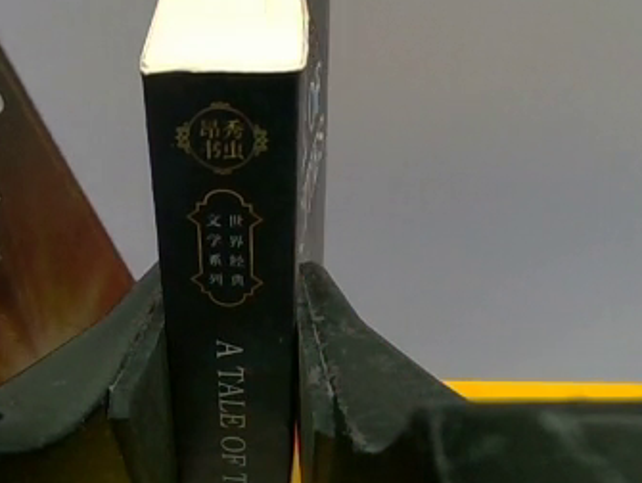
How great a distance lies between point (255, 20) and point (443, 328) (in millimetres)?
358

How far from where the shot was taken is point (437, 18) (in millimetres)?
335

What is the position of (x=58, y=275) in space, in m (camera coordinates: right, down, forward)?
(-0.083, 0.011, 0.233)

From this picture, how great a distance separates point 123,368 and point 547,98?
0.30 meters

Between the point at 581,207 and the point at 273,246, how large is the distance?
1.037 ft

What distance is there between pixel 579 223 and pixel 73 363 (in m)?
0.34

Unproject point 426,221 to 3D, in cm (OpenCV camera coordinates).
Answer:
(5.4, -1.1, 39.3)

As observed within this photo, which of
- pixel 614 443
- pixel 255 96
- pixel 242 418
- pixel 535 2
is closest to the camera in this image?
pixel 614 443

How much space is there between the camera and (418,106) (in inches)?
14.15

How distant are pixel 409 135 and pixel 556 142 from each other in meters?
0.07

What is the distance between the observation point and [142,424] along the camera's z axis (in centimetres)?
9.3

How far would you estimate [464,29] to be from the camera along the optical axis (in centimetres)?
33.7

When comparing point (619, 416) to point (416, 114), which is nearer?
point (619, 416)

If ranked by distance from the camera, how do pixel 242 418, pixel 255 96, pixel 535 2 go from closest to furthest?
pixel 255 96
pixel 242 418
pixel 535 2

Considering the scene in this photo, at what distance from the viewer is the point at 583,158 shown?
1.199ft

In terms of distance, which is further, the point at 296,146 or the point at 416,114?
the point at 416,114

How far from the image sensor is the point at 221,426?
114 millimetres

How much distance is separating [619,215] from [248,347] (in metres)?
0.32

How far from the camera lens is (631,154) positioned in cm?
36.2

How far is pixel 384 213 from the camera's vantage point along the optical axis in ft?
1.29

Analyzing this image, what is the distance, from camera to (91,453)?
0.07 m

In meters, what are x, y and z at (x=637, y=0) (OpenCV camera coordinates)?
(0.136, -0.104, 0.324)

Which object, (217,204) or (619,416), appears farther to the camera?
(217,204)
